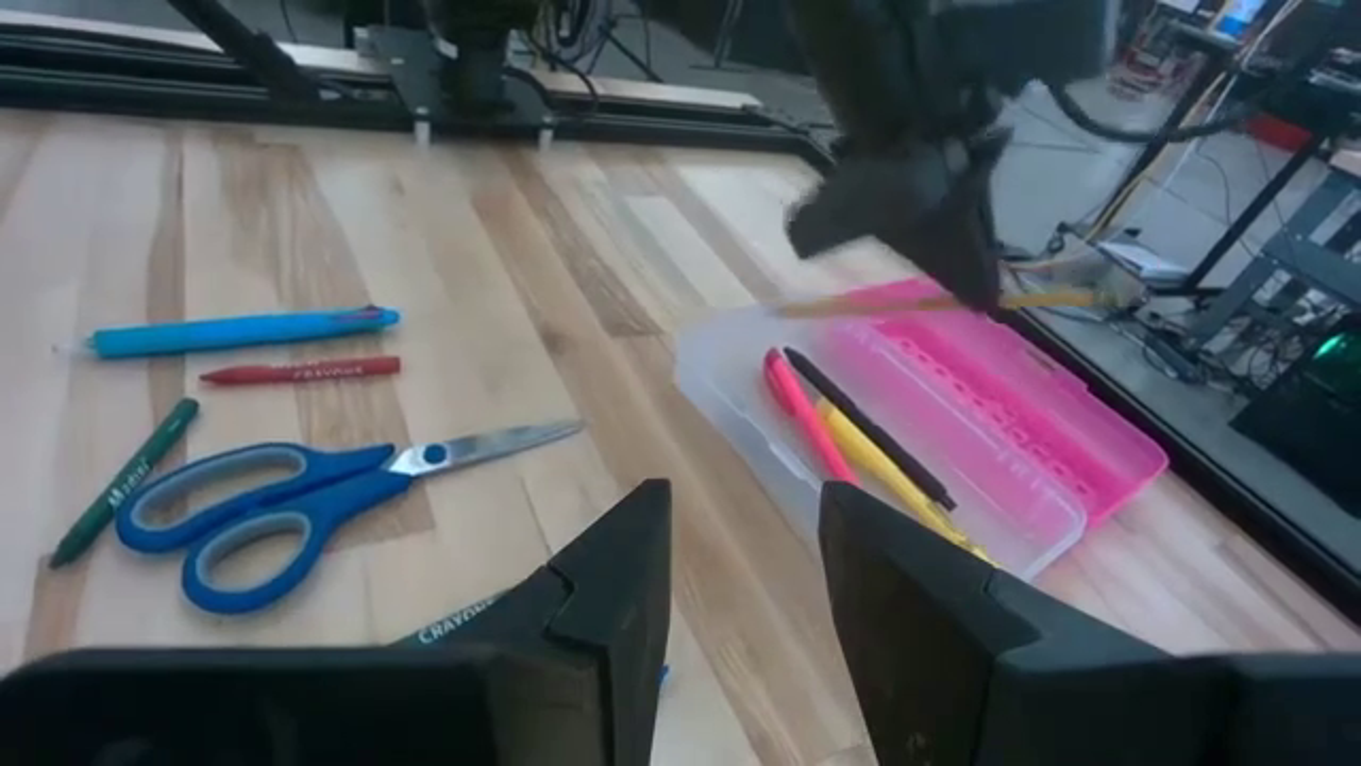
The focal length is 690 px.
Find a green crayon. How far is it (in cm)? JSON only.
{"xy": [96, 518], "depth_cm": 25.7}
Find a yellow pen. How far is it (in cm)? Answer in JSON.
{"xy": [858, 447], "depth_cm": 39.4}
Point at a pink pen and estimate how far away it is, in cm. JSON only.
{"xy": [781, 381], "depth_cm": 42.5}
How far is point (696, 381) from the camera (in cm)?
39.3
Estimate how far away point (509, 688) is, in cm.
3.6
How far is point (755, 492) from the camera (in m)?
0.37
